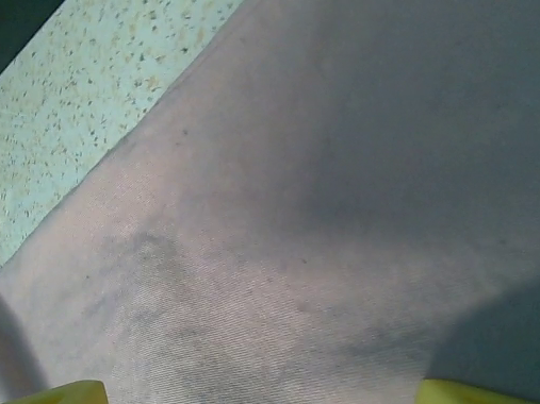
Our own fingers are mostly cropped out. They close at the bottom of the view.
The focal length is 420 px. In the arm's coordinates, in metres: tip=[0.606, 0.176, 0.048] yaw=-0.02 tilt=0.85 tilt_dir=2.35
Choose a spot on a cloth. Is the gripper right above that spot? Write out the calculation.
Cloth: at (345, 216)
Where the gripper would land: (330, 376)
Error right in the image ≈ 0.007 m
Error up in the image ≈ 0.045 m
Image right, in the arm's axes = (cos(yaw), sin(yaw)) = (cos(-0.02), sin(-0.02)) = (1.000, -0.020)
Image up, in the arm's axes = (-sin(yaw), cos(yaw)) = (0.020, 1.000)
Move = error right × image right + error up × image up = 0.007 × (1.000, -0.020) + 0.045 × (0.020, 1.000) = (0.008, 0.045) m
Goal = tip + move = (0.606, 0.176) + (0.008, 0.045) = (0.614, 0.221) m
Length of the move = √(0.008² + 0.045²) = 0.046 m
Lined up (within 0.02 m)? 0.046 ≥ 0.02, so no
